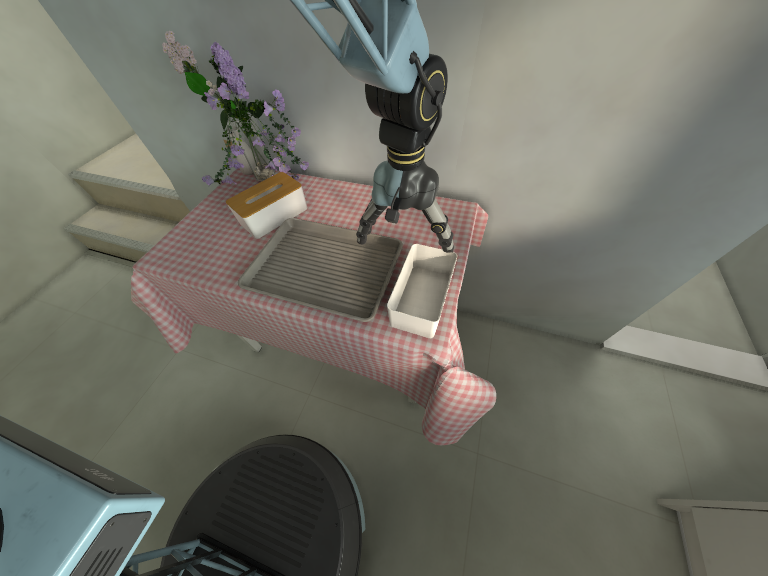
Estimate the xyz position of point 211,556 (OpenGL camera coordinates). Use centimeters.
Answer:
(-47.1, -73.3, -76.9)

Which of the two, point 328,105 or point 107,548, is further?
point 328,105

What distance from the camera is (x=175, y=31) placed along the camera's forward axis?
88.9cm

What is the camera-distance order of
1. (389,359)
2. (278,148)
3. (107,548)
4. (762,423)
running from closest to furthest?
(107,548) < (389,359) < (278,148) < (762,423)

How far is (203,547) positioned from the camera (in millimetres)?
815

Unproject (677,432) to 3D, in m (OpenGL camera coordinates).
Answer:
(1.266, -0.623, -1.214)

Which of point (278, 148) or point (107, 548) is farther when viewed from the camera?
point (278, 148)

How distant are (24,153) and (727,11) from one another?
2971 mm

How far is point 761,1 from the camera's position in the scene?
0.517 metres

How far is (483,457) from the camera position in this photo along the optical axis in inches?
46.88

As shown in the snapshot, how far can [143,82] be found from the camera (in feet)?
3.527

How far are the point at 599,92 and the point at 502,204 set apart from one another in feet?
1.240

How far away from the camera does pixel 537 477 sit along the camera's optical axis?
1143 mm

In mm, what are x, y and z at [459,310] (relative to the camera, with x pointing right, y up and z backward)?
(432, -129, -1609)

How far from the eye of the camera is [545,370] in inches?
54.83

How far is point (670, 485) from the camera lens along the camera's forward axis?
111.0 centimetres

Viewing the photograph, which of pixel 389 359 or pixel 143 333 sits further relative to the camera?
pixel 143 333

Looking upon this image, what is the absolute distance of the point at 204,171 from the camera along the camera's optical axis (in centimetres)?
136.3

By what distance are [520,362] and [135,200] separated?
8.267 ft

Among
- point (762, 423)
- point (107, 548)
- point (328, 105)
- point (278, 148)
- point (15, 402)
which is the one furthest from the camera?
point (15, 402)

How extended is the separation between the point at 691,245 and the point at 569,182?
18.03 inches

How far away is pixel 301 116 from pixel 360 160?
9.61 inches

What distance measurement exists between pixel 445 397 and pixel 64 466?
26.39 inches
